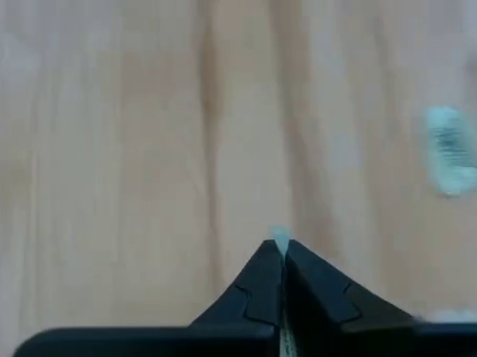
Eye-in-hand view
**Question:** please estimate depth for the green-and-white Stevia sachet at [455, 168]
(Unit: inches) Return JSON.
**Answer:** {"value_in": 7.9}

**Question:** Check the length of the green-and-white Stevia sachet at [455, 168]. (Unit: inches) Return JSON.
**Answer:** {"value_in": 2.2}

